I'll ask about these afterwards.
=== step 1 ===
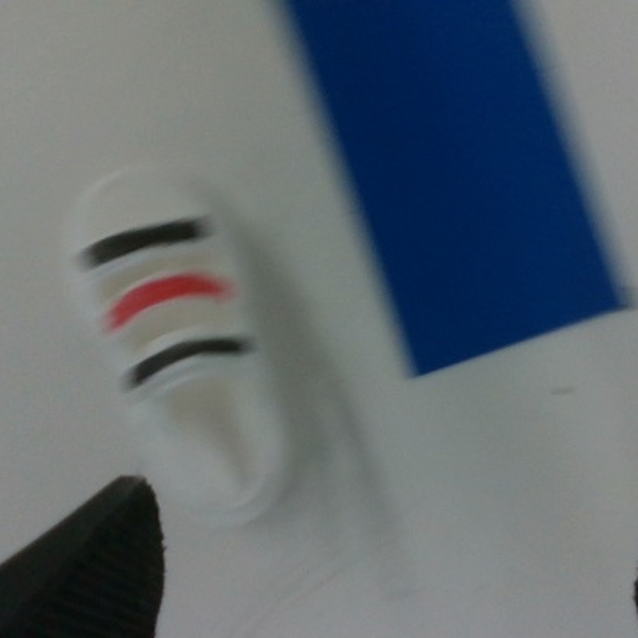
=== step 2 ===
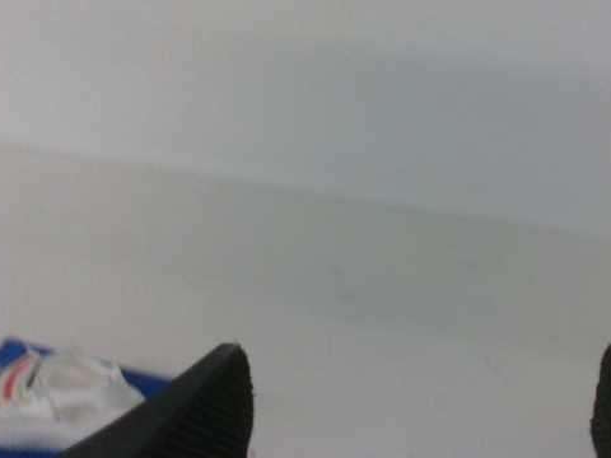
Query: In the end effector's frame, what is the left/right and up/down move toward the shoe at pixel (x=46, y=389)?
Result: Left: 23.2 cm, down: 15.4 cm
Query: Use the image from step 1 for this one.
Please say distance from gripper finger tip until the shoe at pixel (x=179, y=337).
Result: ~13.6 cm
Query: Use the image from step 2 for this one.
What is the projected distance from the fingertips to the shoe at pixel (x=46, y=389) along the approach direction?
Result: ~21.2 cm
